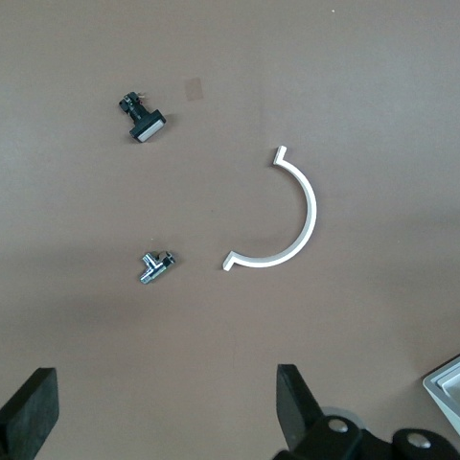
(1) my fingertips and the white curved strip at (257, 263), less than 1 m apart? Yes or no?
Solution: Yes.
